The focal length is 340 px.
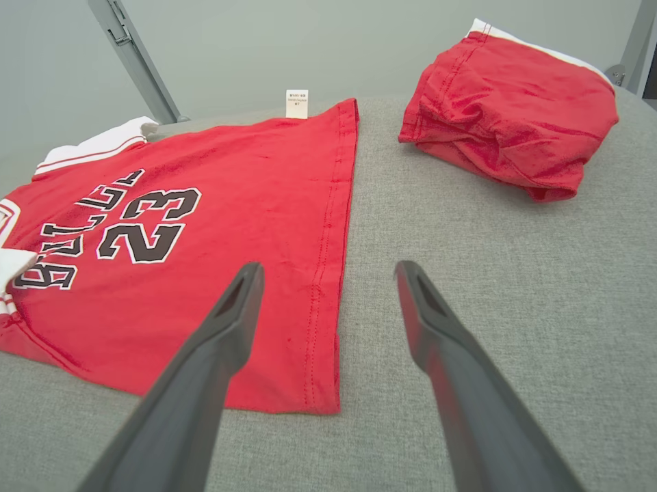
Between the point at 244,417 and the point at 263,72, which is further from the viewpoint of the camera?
the point at 263,72

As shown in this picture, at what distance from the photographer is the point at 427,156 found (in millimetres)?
294

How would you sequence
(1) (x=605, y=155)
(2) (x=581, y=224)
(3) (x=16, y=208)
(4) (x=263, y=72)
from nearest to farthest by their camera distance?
(2) (x=581, y=224) → (1) (x=605, y=155) → (3) (x=16, y=208) → (4) (x=263, y=72)

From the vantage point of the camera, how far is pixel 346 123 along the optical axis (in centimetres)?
34.2

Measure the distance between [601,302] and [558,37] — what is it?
600 mm

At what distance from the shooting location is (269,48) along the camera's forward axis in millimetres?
669

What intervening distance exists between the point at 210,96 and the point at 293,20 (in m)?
0.26

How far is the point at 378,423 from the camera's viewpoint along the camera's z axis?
172 millimetres

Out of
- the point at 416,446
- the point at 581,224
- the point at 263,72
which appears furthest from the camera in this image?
the point at 263,72

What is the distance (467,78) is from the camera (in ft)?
0.86

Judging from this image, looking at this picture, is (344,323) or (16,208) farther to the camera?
(16,208)

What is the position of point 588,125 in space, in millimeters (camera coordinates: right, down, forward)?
(163, -76, 213)

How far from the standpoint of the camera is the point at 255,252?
0.812ft

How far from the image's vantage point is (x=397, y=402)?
0.18m

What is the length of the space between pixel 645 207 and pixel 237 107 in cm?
75.4

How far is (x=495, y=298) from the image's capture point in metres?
0.20

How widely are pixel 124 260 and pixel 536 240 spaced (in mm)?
303

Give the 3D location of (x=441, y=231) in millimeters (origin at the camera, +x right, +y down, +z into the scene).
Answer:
(77, -9, 234)

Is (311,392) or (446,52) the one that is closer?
(311,392)

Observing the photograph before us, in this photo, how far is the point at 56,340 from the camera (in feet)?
0.78

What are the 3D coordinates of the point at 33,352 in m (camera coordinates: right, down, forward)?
(-0.213, 0.078, 0.231)

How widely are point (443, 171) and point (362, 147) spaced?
82 millimetres

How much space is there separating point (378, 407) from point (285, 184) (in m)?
0.19
